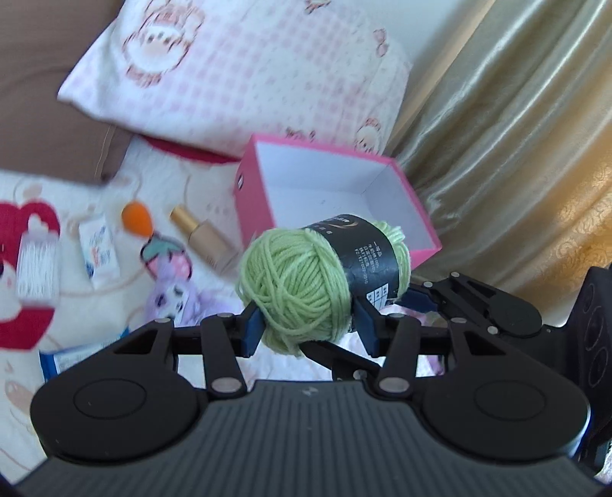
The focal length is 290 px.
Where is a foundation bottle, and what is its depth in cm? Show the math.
Position in the image: (207, 241)
Opposite edges: (191, 249), (214, 226)
Apparent span = √((214 − 191)² + (249 − 226)²) = 33 px
True span ≈ 4.3 cm
Depth = focal length × true span / apparent span = 290 × 4.3 / 33 = 37.8 cm
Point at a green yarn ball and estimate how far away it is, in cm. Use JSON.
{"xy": [302, 283], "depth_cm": 14.4}
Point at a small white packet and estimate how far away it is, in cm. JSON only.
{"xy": [100, 249], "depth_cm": 27.9}
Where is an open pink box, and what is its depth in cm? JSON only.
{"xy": [344, 199], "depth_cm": 55.8}
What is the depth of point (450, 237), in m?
0.739
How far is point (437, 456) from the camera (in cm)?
3.5
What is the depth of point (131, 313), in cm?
27.5
